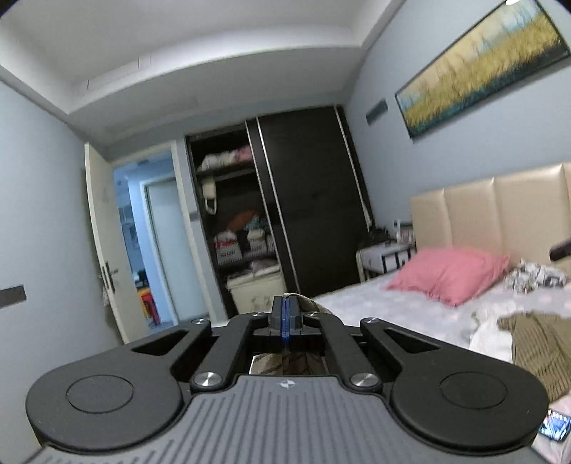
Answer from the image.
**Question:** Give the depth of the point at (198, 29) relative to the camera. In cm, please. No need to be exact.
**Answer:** 150 centimetres

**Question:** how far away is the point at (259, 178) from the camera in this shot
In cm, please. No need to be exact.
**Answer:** 270 centimetres

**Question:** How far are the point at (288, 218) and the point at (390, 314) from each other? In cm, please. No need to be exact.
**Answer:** 170 centimetres

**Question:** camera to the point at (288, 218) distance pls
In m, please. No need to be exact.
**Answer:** 2.74 metres

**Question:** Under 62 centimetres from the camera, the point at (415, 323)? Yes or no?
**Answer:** no

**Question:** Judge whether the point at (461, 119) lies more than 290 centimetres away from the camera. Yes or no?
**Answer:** no

